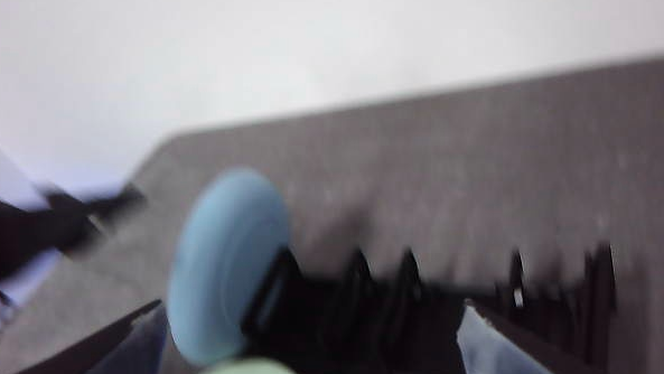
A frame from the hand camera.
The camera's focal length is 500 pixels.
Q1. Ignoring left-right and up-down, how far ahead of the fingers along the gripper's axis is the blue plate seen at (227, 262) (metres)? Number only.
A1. 0.289

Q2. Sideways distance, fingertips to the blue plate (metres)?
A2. 0.077 left

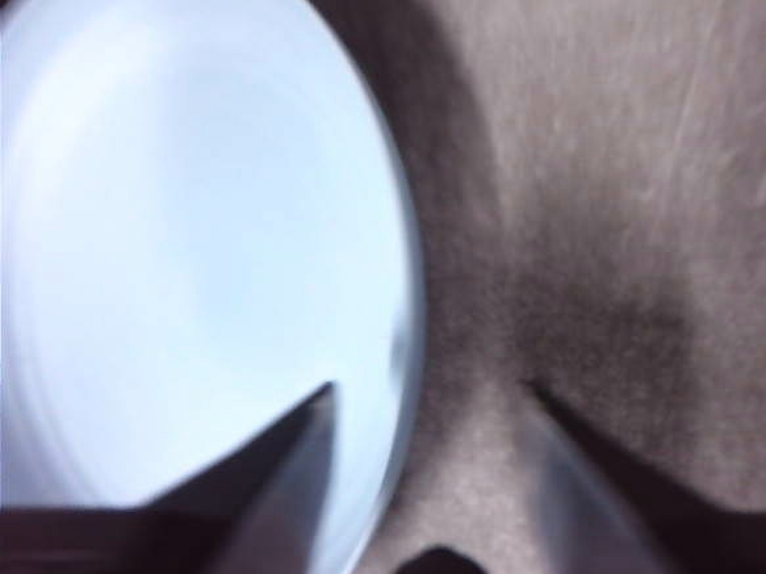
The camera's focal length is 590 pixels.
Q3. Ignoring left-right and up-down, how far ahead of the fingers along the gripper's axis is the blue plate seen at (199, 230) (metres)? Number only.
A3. 0.071

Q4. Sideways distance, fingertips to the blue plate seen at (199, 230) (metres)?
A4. 0.075 left

